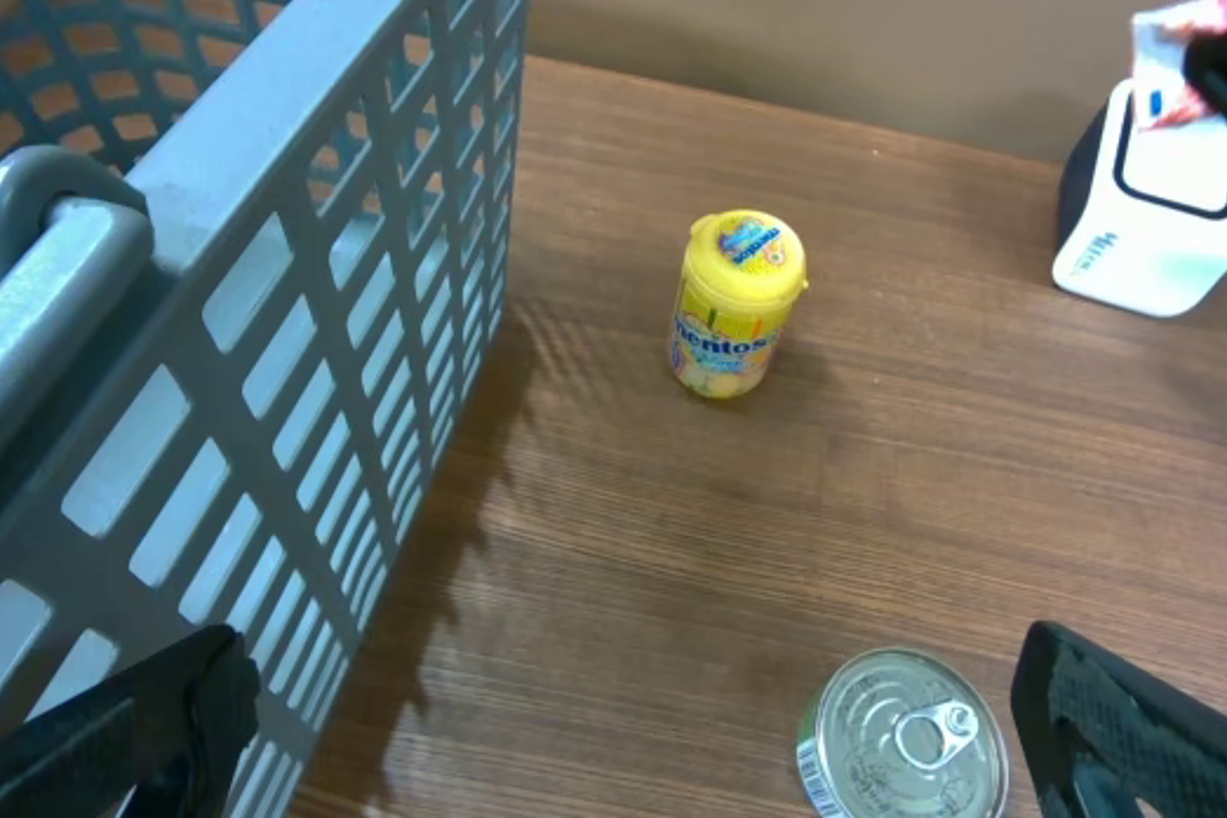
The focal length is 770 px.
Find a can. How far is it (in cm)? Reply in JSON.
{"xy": [899, 739], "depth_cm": 29.5}
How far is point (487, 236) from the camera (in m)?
0.297
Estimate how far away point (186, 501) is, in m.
0.136
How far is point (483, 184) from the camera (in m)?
0.270
